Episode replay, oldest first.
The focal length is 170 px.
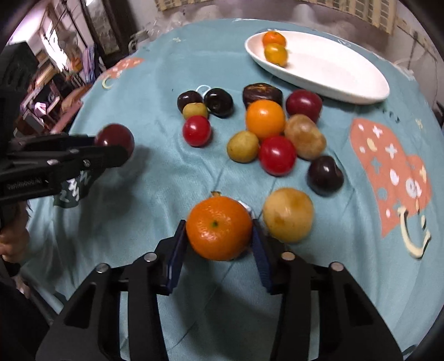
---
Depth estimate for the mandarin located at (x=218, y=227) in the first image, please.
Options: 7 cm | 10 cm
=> 10 cm
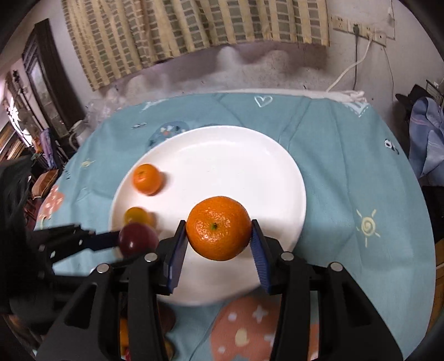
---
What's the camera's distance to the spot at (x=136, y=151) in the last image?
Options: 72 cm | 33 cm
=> 33 cm
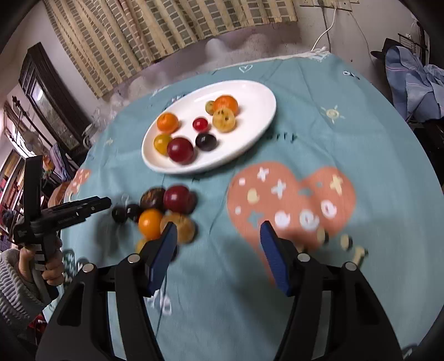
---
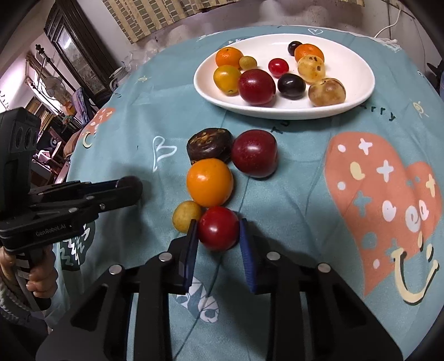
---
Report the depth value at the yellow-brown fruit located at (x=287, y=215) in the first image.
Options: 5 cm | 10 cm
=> 10 cm
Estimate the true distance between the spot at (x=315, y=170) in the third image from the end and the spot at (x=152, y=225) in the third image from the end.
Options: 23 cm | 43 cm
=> 23 cm
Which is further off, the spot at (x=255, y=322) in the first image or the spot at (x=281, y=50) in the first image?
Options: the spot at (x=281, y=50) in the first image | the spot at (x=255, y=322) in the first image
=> the spot at (x=281, y=50) in the first image
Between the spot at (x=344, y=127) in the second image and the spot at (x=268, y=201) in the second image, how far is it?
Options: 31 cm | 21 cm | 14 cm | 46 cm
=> 21 cm
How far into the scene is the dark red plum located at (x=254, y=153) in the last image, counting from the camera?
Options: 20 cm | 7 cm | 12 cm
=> 12 cm
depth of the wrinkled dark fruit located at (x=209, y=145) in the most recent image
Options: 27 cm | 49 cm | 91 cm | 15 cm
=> 15 cm
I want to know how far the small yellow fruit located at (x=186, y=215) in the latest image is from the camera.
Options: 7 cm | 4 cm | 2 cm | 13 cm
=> 13 cm
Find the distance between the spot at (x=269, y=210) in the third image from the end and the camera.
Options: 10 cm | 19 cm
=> 19 cm
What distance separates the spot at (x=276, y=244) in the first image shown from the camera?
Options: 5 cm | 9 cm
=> 9 cm
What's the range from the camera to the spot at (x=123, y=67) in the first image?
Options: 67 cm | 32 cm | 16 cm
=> 32 cm
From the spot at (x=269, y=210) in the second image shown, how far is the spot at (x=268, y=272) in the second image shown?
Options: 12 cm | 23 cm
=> 12 cm
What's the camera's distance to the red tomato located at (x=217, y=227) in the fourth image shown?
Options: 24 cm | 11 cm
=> 11 cm
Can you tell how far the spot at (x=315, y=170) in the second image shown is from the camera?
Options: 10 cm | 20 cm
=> 20 cm
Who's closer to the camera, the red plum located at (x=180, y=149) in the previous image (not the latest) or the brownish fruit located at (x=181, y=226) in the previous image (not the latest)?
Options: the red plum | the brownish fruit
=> the brownish fruit
